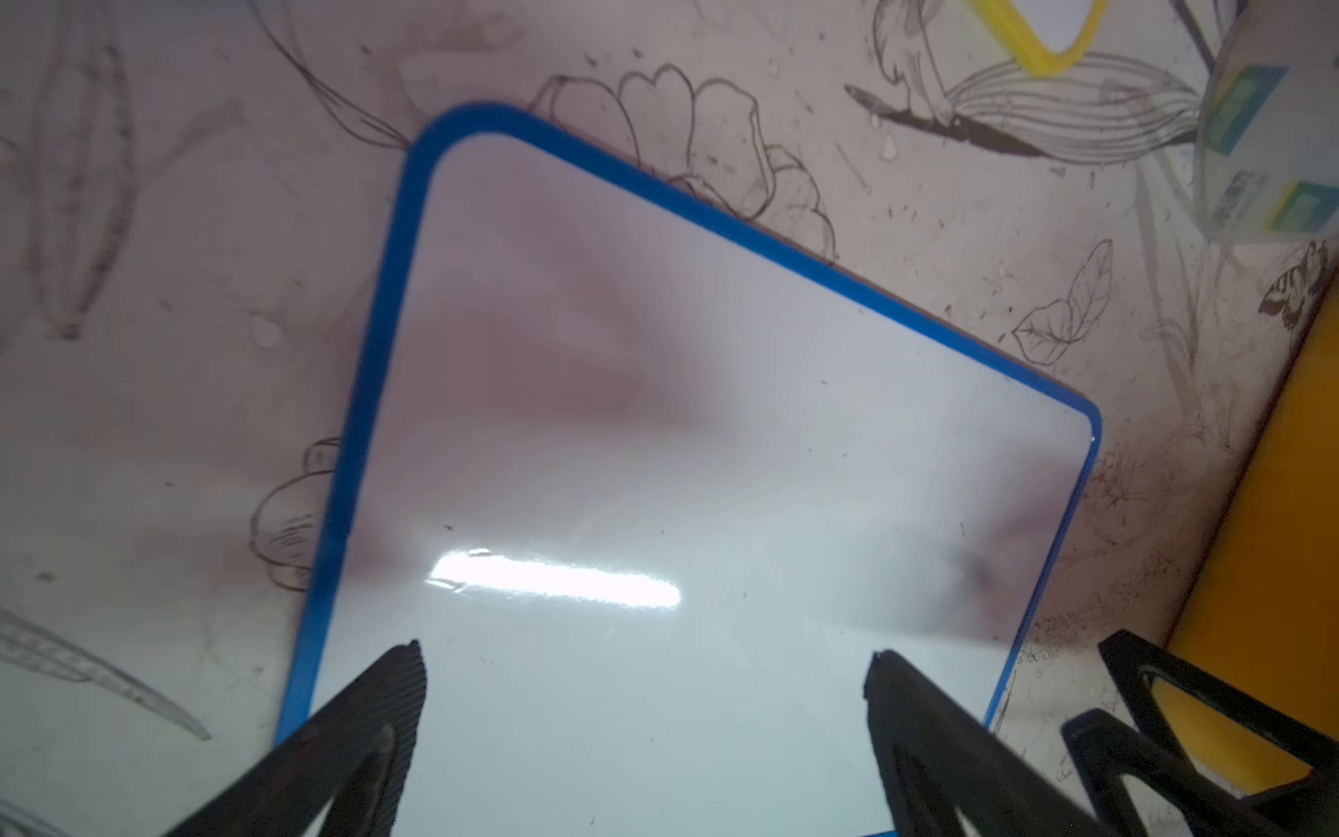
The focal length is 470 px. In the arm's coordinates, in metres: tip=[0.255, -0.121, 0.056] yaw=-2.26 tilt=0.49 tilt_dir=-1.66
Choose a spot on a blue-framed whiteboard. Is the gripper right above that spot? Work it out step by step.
Blue-framed whiteboard: at (687, 471)
Going straight down, the gripper lands at: (583, 563)
Offset right in the image ~ 0.033 m
Offset up in the image ~ 0.022 m
Image right, in the arm's axes = (cos(yaw), sin(yaw)) = (cos(-2.26), sin(-2.26)) = (-0.636, -0.772)
Image up, in the arm's axes = (-sin(yaw), cos(yaw)) = (0.772, -0.636)
Move = offset right * image right + offset up * image up = 0.033 * (-0.636, -0.772) + 0.022 * (0.772, -0.636) = (-0.004, -0.039) m
Goal = tip + move = (0.255, -0.121) + (-0.004, -0.039) = (0.251, -0.160) m
Length of the move = sqrt((-0.004)**2 + (-0.039)**2) = 0.039 m
Lined up (within 0.02 m)? 0.039 >= 0.02, so no
